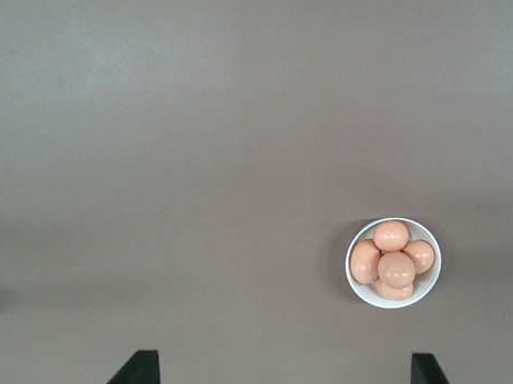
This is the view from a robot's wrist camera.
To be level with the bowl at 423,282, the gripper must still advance 36.8cm.
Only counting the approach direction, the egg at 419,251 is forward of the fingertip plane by 35.5cm.
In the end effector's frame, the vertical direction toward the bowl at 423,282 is down.
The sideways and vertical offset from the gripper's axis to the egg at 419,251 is 13.8cm to the right and 3.7cm down.
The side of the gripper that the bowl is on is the right.
